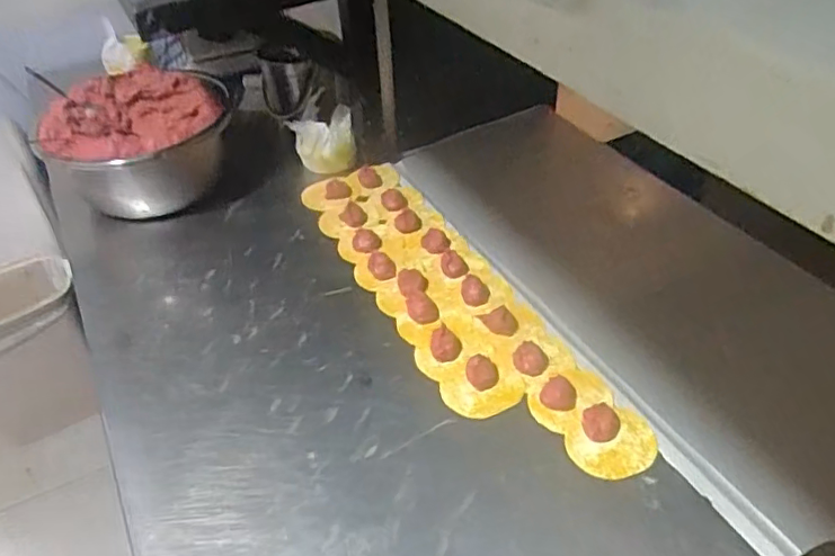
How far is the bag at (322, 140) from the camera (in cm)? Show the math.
Opposite edges: (313, 119), (332, 175)
Actual size ≈ 9.0 cm
Size in the image = √((332 - 313)² + (175 - 119)²) = 59 px
Focal length ≈ 650 px
Depth = focal length · actual size / size in the image = 650 · 9.0 / 59 = 99.2 cm
